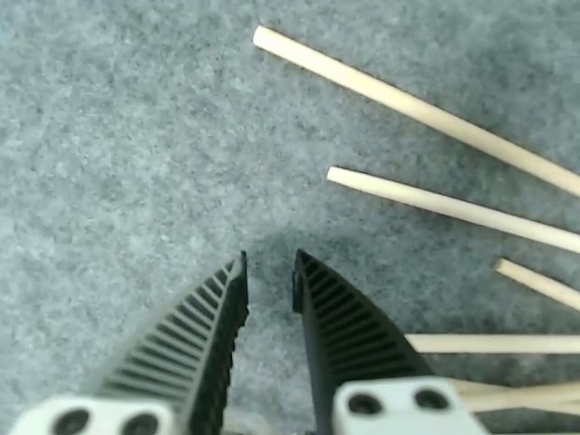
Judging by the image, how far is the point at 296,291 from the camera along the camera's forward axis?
11.5cm

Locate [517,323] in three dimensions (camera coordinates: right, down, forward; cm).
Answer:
(7.2, 3.4, 12.7)

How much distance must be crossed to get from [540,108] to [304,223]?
7.5cm

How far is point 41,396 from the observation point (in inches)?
5.08

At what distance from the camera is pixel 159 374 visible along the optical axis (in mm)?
80

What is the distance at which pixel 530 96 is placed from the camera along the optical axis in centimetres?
11.7

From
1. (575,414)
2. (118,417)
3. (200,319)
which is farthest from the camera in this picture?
(575,414)

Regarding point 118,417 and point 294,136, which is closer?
point 118,417

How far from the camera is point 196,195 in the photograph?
121 mm

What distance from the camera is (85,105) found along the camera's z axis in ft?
0.387

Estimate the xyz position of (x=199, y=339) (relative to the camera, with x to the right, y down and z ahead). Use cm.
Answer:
(-1.8, 2.7, 8.9)

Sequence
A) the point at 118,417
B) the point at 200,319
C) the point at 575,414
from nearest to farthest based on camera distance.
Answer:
the point at 118,417 → the point at 200,319 → the point at 575,414

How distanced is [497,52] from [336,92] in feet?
0.150

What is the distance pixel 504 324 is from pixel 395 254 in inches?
1.60

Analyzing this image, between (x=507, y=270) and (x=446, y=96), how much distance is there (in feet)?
0.178

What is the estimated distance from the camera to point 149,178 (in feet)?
0.396

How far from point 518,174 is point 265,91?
0.077 meters

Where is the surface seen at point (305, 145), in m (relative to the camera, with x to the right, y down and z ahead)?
(0.007, -0.020, 0.119)

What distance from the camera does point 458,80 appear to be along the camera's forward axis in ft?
0.380

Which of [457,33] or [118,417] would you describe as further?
[457,33]

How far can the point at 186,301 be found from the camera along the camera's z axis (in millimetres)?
99
